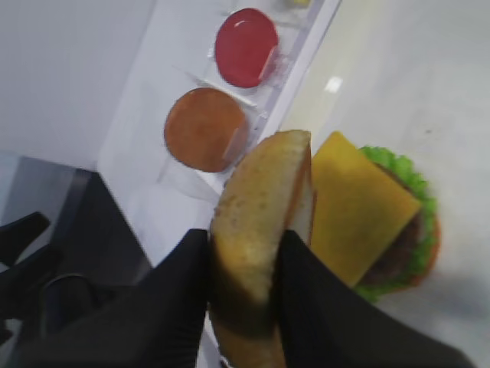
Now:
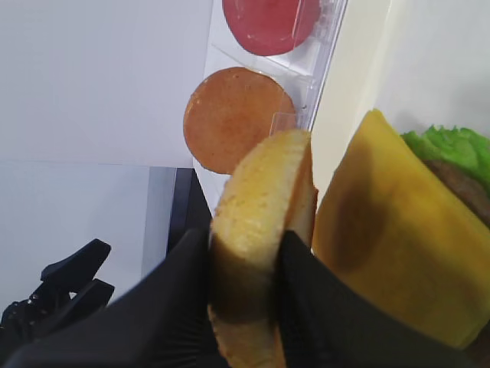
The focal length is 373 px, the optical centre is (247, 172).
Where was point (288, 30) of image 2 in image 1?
[255, 73]
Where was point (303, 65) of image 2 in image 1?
[254, 100]
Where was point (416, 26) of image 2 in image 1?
[346, 92]
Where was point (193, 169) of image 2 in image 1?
[94, 172]
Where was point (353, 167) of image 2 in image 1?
[318, 161]
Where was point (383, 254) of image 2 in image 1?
[336, 207]
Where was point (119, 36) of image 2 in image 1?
[51, 29]
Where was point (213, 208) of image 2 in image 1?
[126, 207]
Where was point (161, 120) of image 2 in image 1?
[73, 118]
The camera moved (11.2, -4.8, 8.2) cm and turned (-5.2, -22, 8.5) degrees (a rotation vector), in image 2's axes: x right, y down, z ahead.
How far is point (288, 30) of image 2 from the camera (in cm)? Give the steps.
Match in image 1: (255, 73)
Lens distortion: small
Corrected for the turn = (255, 73) rotated by (5.2, 22, -8.5) degrees = (389, 14)
Disparity in x = 389 - 288 = 101 px
Pixels from centre = 389 - 247 = 142 px
Depth = (focal length * move right - pixels from centre * move ahead) / disparity = (373 * 11.2 - 142 * 8.2) / 101 = (4177.6 - 1164.4) / 101 = 3013.2 / 101 = 29.8 cm
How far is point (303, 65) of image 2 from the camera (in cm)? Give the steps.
Match in image 1: (254, 100)
Lens distortion: small
Corrected for the turn = (254, 100) rotated by (5.2, 22, -8.5) degrees = (392, 45)
Disparity in x = 392 - 303 = 89 px
Pixels from centre = 392 - 247 = 145 px
Depth = (focal length * move right - pixels from centre * move ahead) / disparity = (373 * 11.2 - 145 * 8.2) / 89 = (4177.6 - 1189) / 89 = 2988.6 / 89 = 33.6 cm
